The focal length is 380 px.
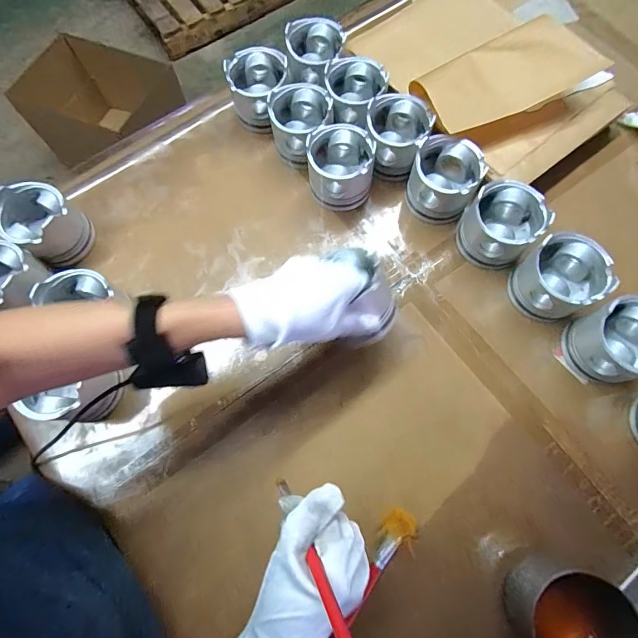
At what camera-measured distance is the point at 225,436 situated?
490 mm

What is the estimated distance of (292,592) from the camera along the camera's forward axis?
0.278 meters

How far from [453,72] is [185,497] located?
0.683 m

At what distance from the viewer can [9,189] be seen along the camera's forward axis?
51.7 centimetres

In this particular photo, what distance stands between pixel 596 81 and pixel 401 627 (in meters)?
0.794

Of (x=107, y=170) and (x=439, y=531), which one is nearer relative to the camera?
(x=439, y=531)

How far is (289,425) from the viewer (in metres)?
0.493

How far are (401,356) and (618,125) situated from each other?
0.519m

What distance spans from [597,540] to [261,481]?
1.303 feet

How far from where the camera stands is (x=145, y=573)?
43.9cm

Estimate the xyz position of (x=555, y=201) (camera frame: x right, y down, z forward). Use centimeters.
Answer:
(35.8, -17.9, 57.9)

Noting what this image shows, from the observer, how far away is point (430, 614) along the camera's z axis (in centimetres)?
44.5

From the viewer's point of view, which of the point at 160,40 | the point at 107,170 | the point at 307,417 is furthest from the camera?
the point at 160,40

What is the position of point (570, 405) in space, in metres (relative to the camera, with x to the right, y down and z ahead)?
(0.352, 0.120, 0.534)

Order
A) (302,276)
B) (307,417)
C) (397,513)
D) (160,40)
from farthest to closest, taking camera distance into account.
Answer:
(160,40) > (307,417) > (397,513) > (302,276)

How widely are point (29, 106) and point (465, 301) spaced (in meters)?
1.562

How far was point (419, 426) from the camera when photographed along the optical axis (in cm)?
48.3

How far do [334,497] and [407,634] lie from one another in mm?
278

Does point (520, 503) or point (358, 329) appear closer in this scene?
point (358, 329)

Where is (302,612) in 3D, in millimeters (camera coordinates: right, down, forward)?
(-12, 210, 273)

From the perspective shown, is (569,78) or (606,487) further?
(569,78)

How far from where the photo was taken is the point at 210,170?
0.613 m

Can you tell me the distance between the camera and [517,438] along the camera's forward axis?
473 millimetres
